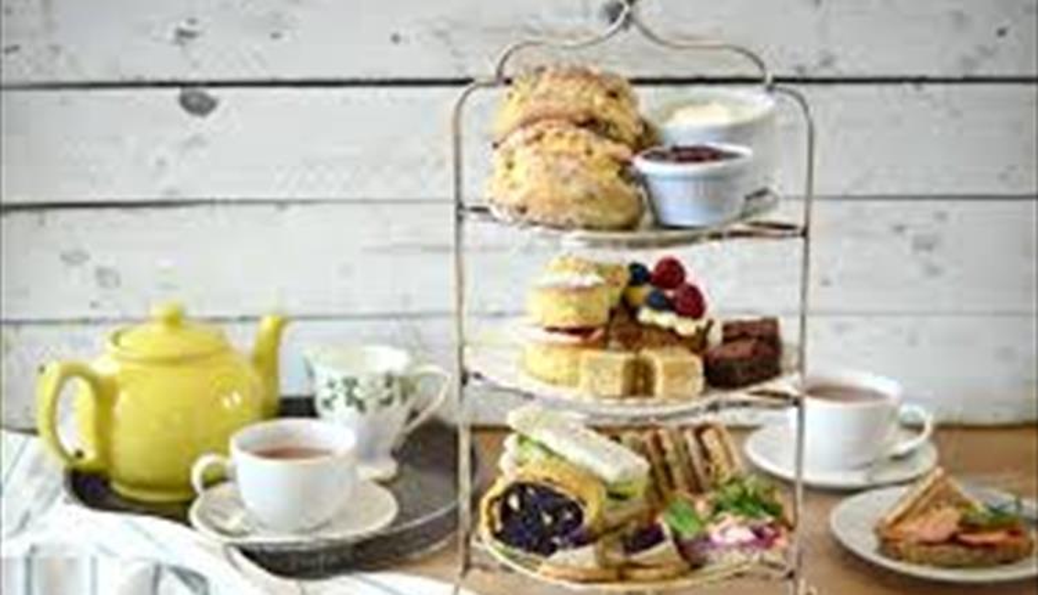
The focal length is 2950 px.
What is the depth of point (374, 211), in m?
2.52
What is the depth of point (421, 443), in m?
2.47
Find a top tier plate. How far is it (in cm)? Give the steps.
Pixel: (666, 235)
Opposite edges: (475, 219), (802, 227)
Apparent size = sqrt((802 - 475)^2 + (227 - 219)^2) = 327 px
Real size ≈ 22.1 cm
Depth = focal length * real size / apparent size = 2950 * 22.1 / 327 = 199.4 cm
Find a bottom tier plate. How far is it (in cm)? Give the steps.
Pixel: (640, 587)
Opposite edges: (482, 545), (784, 576)
Apparent size = sqrt((784 - 482)^2 + (576 - 545)^2) = 304 px
Real size ≈ 21.1 cm
Depth = focal length * real size / apparent size = 2950 * 21.1 / 304 = 204.8 cm
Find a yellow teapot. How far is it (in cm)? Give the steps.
Pixel: (161, 400)
Opposite edges: (47, 444), (277, 356)
Apparent size = sqrt((277 - 47)^2 + (444 - 356)^2) = 246 px
Real size ≈ 19.3 cm
Depth = focal length * real size / apparent size = 2950 * 19.3 / 246 = 231.4 cm
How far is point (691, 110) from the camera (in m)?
2.09
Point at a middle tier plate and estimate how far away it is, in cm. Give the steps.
Pixel: (518, 381)
Opposite edges: (468, 367), (789, 403)
Apparent size = sqrt((789 - 468)^2 + (403 - 367)^2) = 323 px
Real size ≈ 22.6 cm
Depth = focal length * real size / apparent size = 2950 * 22.6 / 323 = 206.4 cm
